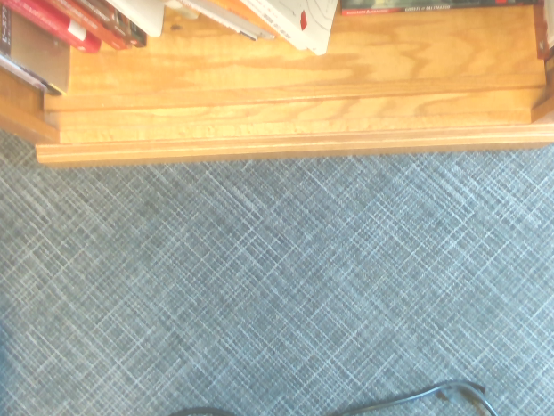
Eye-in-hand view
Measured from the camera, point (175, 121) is 36.5cm away.
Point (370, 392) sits 38.1cm from the camera.
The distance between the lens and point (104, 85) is 36.4cm.
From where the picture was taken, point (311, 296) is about 38.7cm away.
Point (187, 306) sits 39.0cm from the camera.
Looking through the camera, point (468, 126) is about 35.5cm away.
